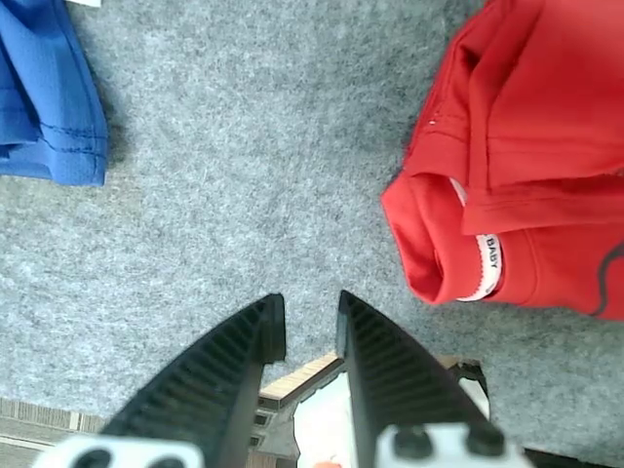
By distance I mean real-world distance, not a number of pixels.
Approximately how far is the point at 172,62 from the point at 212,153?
2.9 cm

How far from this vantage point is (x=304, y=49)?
0.418 ft

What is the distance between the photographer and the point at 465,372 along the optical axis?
201mm

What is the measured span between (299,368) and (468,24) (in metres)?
0.148

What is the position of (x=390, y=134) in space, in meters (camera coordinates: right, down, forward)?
(0.028, -0.031, 0.143)

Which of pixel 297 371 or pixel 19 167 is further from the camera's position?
pixel 297 371

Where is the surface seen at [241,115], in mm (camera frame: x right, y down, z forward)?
(-19, -35, 135)

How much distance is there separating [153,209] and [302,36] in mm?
73

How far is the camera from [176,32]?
12.2cm

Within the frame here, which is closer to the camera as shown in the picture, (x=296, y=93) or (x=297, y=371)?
(x=296, y=93)

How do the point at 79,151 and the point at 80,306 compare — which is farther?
the point at 80,306

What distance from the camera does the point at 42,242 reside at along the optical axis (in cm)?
15.2

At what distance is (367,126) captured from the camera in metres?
0.141

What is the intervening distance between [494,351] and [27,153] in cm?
19.4

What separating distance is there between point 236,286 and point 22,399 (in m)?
0.109

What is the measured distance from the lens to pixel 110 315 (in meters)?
0.171

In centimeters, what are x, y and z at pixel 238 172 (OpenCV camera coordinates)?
(-2.2, -1.9, 14.5)

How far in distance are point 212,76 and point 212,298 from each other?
0.272ft

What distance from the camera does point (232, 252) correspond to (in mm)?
161

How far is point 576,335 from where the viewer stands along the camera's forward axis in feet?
0.653

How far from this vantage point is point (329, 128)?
14.0cm
